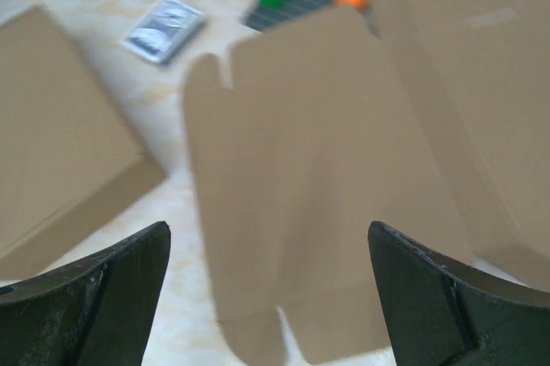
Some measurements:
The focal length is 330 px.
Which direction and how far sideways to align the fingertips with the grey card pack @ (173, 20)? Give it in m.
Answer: left by 0.13 m
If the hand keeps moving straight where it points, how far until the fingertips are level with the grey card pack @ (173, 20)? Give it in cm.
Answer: 35 cm
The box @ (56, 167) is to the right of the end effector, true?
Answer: no
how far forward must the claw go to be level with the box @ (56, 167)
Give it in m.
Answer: 0.14 m
